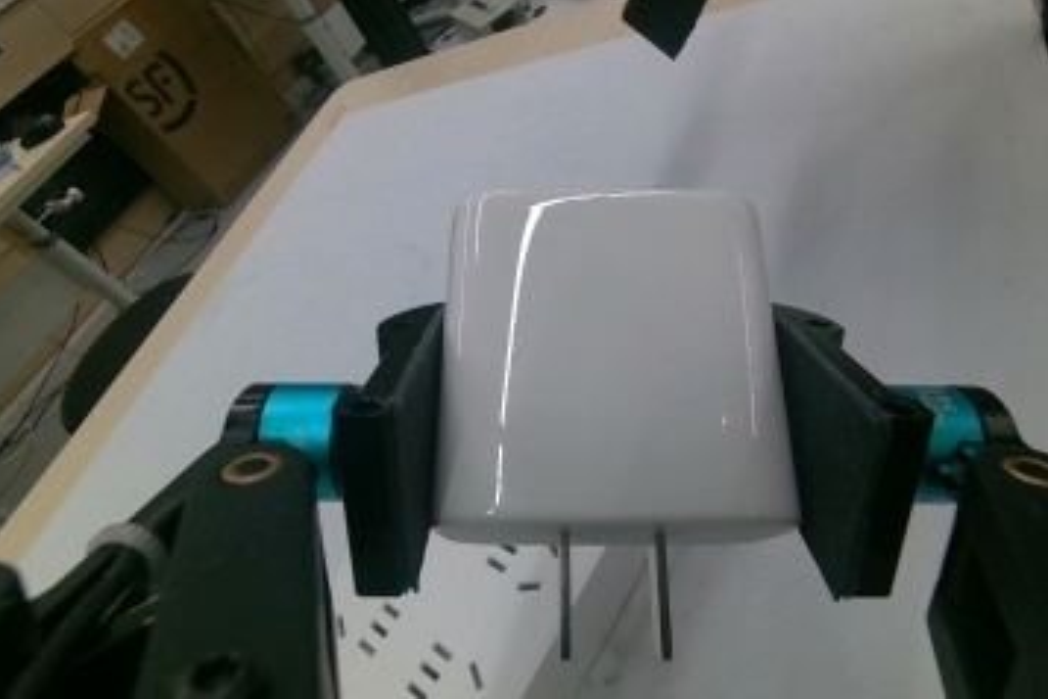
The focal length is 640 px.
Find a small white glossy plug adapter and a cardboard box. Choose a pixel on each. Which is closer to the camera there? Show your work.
Small white glossy plug adapter: at (612, 436), depth ≈ 8.6 cm
Cardboard box: at (198, 118), depth ≈ 224.3 cm
Comparison: 8.6 < 224.3
Closer to the camera: small white glossy plug adapter
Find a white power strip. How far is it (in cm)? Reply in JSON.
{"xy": [462, 638], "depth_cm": 19.0}
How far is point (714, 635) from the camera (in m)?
0.190
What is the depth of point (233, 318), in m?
0.430
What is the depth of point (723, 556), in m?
0.203
